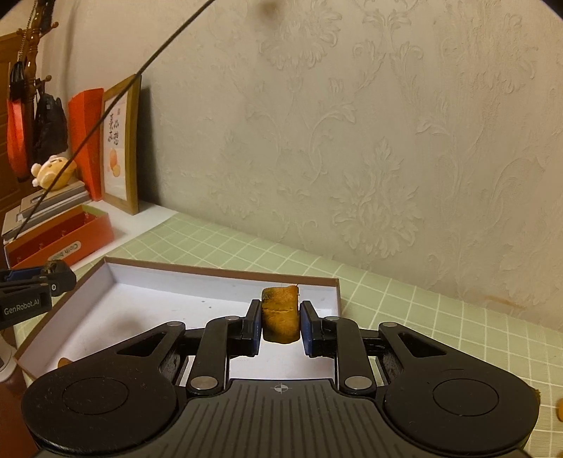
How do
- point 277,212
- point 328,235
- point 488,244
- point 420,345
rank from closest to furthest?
point 420,345 → point 488,244 → point 328,235 → point 277,212

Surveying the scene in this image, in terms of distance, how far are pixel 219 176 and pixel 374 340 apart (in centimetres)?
46.0

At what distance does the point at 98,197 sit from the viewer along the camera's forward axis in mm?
695

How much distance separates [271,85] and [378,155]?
0.19m

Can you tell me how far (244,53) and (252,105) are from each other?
97 millimetres

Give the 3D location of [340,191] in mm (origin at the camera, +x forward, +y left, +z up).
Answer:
(371, -85, 75)

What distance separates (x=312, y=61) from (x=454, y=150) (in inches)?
8.80

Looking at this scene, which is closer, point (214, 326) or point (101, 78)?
point (214, 326)

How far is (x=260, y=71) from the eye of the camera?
34.9 cm

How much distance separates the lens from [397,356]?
0.07m

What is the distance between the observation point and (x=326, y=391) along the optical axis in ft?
0.18

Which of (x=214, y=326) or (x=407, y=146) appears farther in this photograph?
(x=407, y=146)

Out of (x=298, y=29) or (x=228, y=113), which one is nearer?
(x=298, y=29)

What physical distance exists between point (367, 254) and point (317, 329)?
309mm

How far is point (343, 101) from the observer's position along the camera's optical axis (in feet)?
1.01

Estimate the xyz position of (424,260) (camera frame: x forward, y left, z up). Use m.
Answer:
(0.337, -0.204, -0.024)

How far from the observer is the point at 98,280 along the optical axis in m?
0.31

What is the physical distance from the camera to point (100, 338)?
24.9cm

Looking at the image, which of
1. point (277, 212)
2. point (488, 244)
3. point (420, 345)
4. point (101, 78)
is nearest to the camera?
point (420, 345)

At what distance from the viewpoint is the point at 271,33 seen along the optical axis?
307 millimetres

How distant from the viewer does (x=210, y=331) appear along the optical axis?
8.5 centimetres

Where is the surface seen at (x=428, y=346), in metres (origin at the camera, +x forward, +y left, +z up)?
(0.072, -0.048, -0.034)

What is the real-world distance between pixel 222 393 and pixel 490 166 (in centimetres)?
34.9
